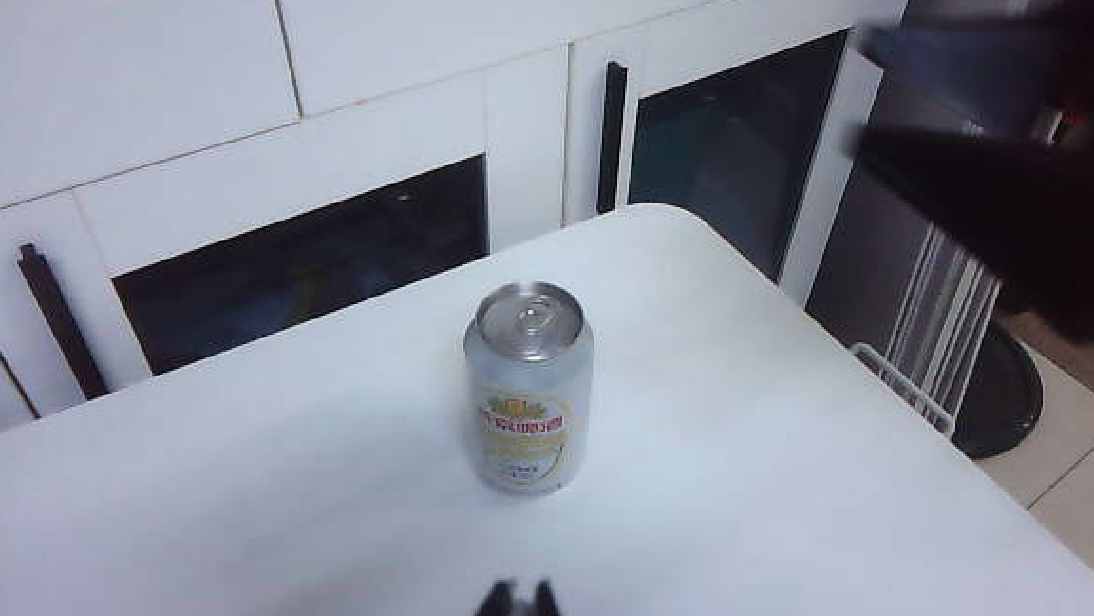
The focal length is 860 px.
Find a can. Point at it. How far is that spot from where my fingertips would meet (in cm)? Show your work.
Where the fingertips would meet: at (520, 612), depth ≈ 9.5 cm
Can: at (527, 341), depth ≈ 41.7 cm
Forward = object depth - fingertip depth = 41.7 - 9.5 = 32.2 cm
Right of the fingertips ≈ -2.9 cm
Down from the fingertips ≈ -0.2 cm
Total distance = √(forward² + right² + down²) = √(32.2² + (-2.9)² + (-0.2)²) = 32.3 cm
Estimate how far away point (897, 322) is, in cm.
110.0
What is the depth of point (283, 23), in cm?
49.7
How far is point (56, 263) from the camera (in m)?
0.502
